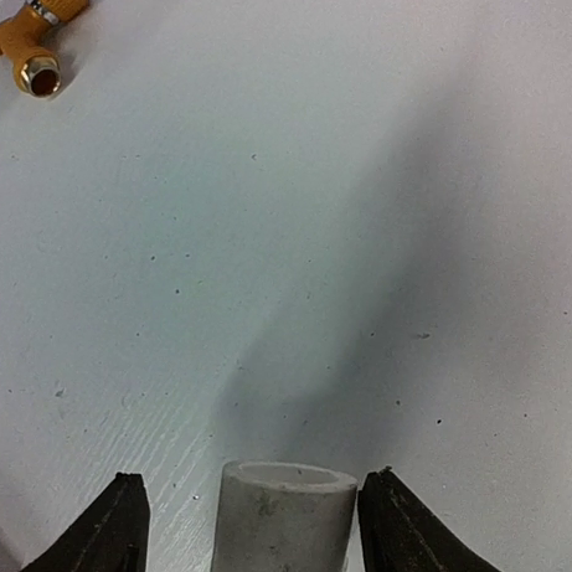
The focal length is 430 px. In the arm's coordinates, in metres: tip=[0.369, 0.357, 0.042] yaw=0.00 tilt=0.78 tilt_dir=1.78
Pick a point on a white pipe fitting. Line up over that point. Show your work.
White pipe fitting: at (284, 515)
Going straight down, the gripper lands at: (262, 494)
Offset right in the image ≈ 0.009 m
Offset up in the image ≈ 0.003 m
Image right, in the arm's axes = (cos(yaw), sin(yaw)) = (cos(0.00), sin(0.00)) = (1.000, 0.000)
Image up, in the arm's axes = (-sin(yaw), cos(yaw)) = (0.000, 1.000)
Move = offset right × image right + offset up × image up = 0.009 × (1.000, 0.000) + 0.003 × (0.000, 1.000) = (0.009, 0.003) m
New position = tip + move = (0.369, 0.357) + (0.009, 0.003) = (0.378, 0.360) m
Distance to move = √(0.009² + 0.003²) = 0.009 m
Lined up to begin with (within 0.02 m)? 0.009 < 0.02, so yes
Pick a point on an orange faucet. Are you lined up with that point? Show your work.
Orange faucet: at (53, 4)
Going straight down, the gripper lands at: (262, 494)
Offset right in the image ≈ -0.129 m
Offset up in the image ≈ 0.246 m
Image right, in the arm's axes = (cos(yaw), sin(yaw)) = (cos(0.00), sin(0.00)) = (1.000, 0.000)
Image up, in the arm's axes = (-sin(yaw), cos(yaw)) = (0.000, 1.000)
Move = offset right × image right + offset up × image up = -0.129 × (1.000, 0.000) + 0.246 × (0.000, 1.000) = (-0.129, 0.246) m
New position = tip + move = (0.369, 0.357) + (-0.129, 0.246) = (0.240, 0.603) m
Distance to move = √((-0.129)² + 0.246²) = 0.278 m
Lined up (within 0.02 m)? 0.278 ≥ 0.02, so no
